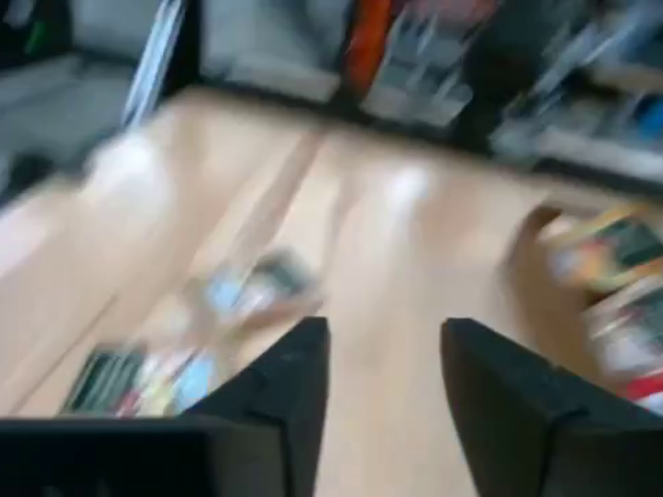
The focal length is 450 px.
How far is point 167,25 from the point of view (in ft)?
1.613

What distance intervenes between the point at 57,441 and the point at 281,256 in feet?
1.016

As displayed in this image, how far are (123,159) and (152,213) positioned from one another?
0.332 ft

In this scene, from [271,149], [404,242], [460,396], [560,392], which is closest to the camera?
[560,392]

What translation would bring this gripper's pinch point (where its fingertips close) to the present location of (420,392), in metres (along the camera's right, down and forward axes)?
(0.039, 0.065, 0.150)

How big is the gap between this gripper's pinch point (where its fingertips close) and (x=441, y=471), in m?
0.151

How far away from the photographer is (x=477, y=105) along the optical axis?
52.9cm

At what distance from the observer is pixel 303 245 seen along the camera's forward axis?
14.24 inches

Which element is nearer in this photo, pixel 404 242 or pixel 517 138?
pixel 404 242

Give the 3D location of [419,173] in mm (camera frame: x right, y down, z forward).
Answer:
(101, -86, 512)

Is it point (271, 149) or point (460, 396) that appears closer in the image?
point (460, 396)

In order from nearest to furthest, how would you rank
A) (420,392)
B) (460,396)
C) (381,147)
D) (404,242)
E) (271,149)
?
1. (460,396)
2. (420,392)
3. (404,242)
4. (271,149)
5. (381,147)

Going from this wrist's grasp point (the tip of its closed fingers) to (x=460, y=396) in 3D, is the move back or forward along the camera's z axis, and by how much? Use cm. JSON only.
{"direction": "back", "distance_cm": 1.8}

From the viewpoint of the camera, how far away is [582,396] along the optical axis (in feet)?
0.208

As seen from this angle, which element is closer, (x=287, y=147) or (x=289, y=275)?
(x=289, y=275)

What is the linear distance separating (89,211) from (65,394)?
0.174 metres

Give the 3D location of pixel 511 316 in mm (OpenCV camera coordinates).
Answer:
(134, 51, 328)

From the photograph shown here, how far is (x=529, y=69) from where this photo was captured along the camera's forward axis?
480 millimetres

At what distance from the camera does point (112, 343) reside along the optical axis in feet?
0.832

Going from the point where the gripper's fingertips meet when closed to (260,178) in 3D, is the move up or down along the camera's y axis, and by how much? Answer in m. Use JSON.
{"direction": "up", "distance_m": 0.088}

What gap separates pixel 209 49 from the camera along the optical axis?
22.90 inches

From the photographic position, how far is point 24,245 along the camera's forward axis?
0.310 meters

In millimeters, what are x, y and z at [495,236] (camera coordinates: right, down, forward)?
(156, -11, 421)

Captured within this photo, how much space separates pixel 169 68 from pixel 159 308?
0.341 meters

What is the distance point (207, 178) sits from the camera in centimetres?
42.6

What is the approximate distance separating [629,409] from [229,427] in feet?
0.179

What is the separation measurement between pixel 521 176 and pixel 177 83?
0.436 metres
